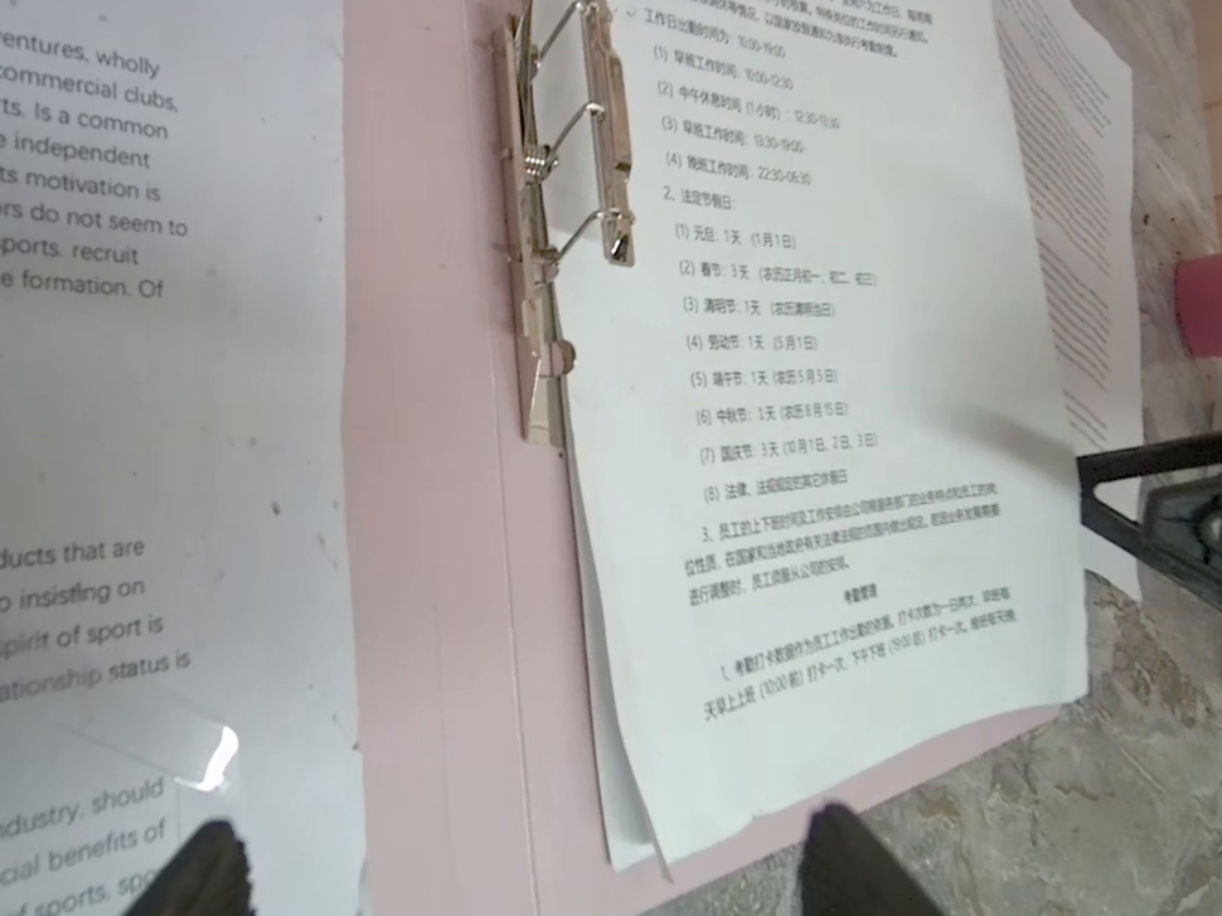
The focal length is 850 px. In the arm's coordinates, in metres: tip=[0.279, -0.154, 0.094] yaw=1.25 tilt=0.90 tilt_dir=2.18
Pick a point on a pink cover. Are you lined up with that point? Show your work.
Pink cover: pixel (493, 878)
Where the gripper would land if it went straight down: (257, 752)
Gap right in the image ≈ 0.054 m
Gap up in the image ≈ -0.029 m
Image right, in the arm's axes = (cos(yaw), sin(yaw)) = (cos(1.25), sin(1.25)) = (0.315, 0.949)
Image up, in the arm's axes = (-sin(yaw), cos(yaw)) = (-0.949, 0.315)
Move = gap right × image right + gap up × image up = 0.054 × (0.315, 0.949) + (-0.029) × (-0.949, 0.315) = (0.045, 0.042) m
New position = tip + move = (0.279, -0.154) + (0.045, 0.042) = (0.324, -0.112) m
Length of the move = √(0.045² + 0.042²) = 0.062 m
Lined up (within 0.02 m)? 0.062 ≥ 0.02, so no
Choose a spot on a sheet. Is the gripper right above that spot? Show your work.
Sheet: pixel (820, 432)
Where the gripper would land if it went straight down: (257, 752)
Gap right in the image ≈ 0.177 m
Gap up in the image ≈ 0.070 m
Image right, in the arm's axes = (cos(yaw), sin(yaw)) = (cos(1.25), sin(1.25)) = (0.315, 0.949)
Image up, in the arm's axes = (-sin(yaw), cos(yaw)) = (-0.949, 0.315)
Move = gap right × image right + gap up × image up = 0.177 × (0.315, 0.949) + 0.070 × (-0.949, 0.315) = (-0.011, 0.190) m
New position = tip + move = (0.279, -0.154) + (-0.011, 0.190) = (0.268, 0.036) m
Length of the move = √((-0.011)² + 0.190²) = 0.190 m
Lined up (within 0.02 m)? 0.190 ≥ 0.02, so no
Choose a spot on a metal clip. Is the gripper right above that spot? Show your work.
Metal clip: pixel (536, 253)
Where the gripper would land if it went straight down: (257, 752)
Gap right in the image ≈ 0.059 m
Gap up in the image ≈ 0.100 m
Image right, in the arm's axes = (cos(yaw), sin(yaw)) = (cos(1.25), sin(1.25)) = (0.315, 0.949)
Image up, in the arm's axes = (-sin(yaw), cos(yaw)) = (-0.949, 0.315)
Move = gap right × image right + gap up × image up = 0.059 × (0.315, 0.949) + 0.100 × (-0.949, 0.315) = (-0.076, 0.087) m
New position = tip + move = (0.279, -0.154) + (-0.076, 0.087) = (0.203, -0.067) m
Length of the move = √((-0.076)² + 0.087²) = 0.116 m
Lined up (within 0.02 m)? 0.116 ≥ 0.02, so no
